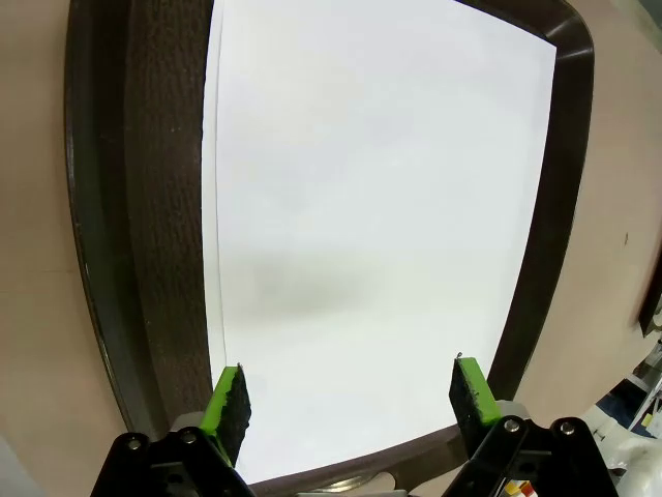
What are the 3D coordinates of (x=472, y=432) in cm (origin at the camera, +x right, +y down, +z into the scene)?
(4.4, 5.6, 10.2)

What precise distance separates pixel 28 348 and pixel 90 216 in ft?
0.283

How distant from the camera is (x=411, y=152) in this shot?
187mm

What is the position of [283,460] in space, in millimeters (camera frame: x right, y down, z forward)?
(-33, 147, 235)

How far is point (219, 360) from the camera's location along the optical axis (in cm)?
18.6

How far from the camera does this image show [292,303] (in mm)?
191

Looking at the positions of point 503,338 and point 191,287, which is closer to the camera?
point 191,287

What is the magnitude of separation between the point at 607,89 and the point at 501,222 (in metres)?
0.187

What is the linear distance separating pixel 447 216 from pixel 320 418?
15.3 centimetres

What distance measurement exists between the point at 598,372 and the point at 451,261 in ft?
1.590

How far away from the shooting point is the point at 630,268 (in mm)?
392

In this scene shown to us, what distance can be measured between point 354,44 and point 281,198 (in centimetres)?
8.0

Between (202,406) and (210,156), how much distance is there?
136mm

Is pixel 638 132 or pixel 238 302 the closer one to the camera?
pixel 238 302

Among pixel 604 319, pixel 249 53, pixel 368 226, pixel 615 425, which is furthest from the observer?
pixel 615 425

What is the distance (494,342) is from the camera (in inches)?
11.04

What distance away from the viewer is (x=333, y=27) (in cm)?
14.8

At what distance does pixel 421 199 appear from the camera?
7.86 inches

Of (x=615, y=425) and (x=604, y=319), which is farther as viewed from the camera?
(x=615, y=425)

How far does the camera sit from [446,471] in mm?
303

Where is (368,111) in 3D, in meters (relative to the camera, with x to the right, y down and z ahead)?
(0.018, -0.067, 0.170)

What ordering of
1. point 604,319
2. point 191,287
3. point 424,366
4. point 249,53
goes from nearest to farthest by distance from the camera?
1. point 249,53
2. point 191,287
3. point 424,366
4. point 604,319

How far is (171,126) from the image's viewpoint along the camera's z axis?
0.455ft
